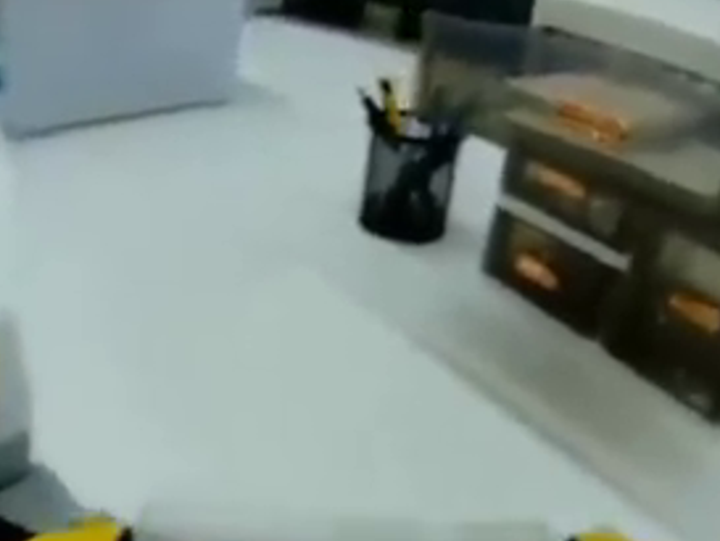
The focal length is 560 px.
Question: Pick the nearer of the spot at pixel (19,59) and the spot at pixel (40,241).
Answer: the spot at pixel (40,241)

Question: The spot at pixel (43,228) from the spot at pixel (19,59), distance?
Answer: 0.299 metres

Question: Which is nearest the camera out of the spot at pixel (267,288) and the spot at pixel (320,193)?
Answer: the spot at pixel (267,288)

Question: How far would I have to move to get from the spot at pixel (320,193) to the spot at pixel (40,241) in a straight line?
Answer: 0.267 metres

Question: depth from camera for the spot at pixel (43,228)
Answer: 0.435 metres

